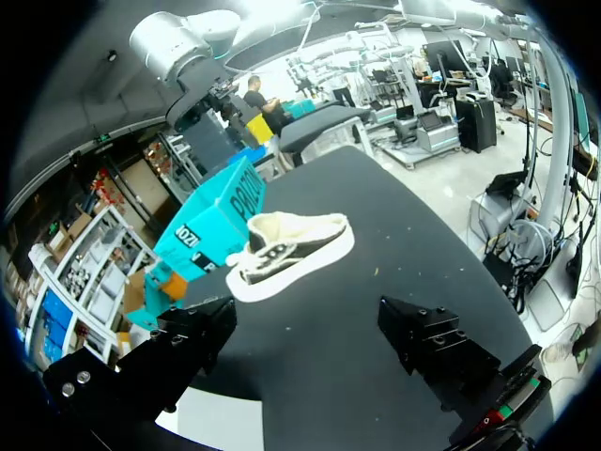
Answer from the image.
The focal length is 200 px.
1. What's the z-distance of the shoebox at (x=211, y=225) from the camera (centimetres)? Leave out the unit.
43.4
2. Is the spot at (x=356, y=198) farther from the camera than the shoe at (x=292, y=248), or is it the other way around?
spot at (x=356, y=198)
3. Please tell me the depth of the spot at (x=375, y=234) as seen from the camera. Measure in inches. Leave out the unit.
13.9
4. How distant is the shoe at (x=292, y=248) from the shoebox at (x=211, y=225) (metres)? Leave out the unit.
0.243
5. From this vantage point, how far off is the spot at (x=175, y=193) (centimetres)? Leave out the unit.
306.0
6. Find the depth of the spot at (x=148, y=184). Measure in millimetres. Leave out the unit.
2550
